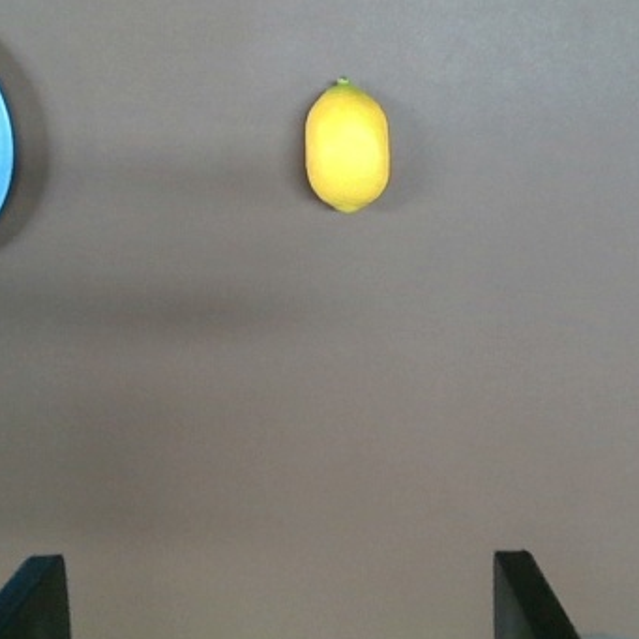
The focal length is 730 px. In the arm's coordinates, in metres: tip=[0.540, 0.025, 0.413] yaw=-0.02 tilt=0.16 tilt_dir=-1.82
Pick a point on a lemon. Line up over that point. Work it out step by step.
Lemon: at (345, 126)
Where the gripper would land: (330, 232)
Error right in the image ≈ 0.012 m
Error up in the image ≈ 0.082 m
Image right, in the arm's axes = (cos(yaw), sin(yaw)) = (cos(-0.02), sin(-0.02)) = (1.000, -0.020)
Image up, in the arm's axes = (-sin(yaw), cos(yaw)) = (0.020, 1.000)
Move = error right * image right + error up * image up = 0.012 * (1.000, -0.020) + 0.082 * (0.020, 1.000) = (0.014, 0.082) m
Target = tip + move = (0.540, 0.025) + (0.014, 0.082) = (0.554, 0.107) m
Length of the move = sqrt(0.014^2 + 0.082^2) = 0.083 m
Lined up to begin with (within 0.02 m)? 0.083 >= 0.02, so no
